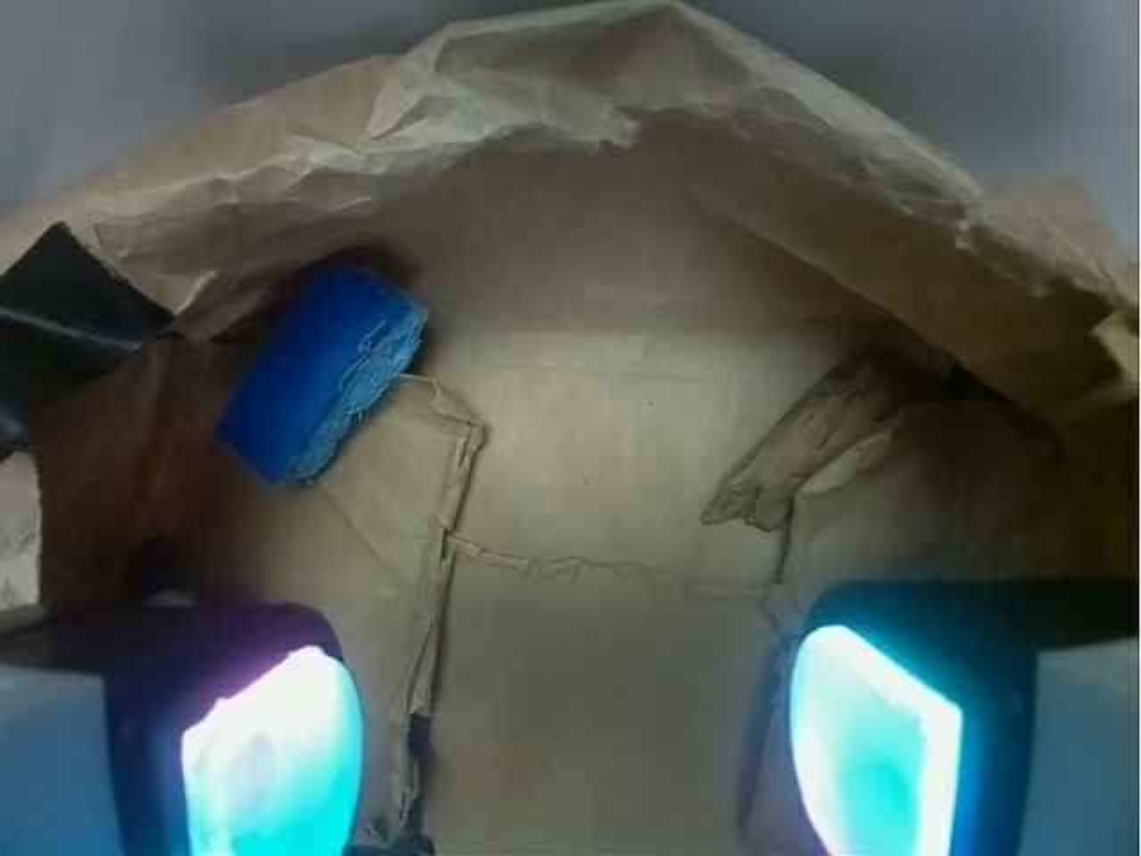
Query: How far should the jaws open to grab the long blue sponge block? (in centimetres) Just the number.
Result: 3.7
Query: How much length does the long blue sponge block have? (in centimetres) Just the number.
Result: 7.2
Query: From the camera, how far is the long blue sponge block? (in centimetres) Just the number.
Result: 17.3
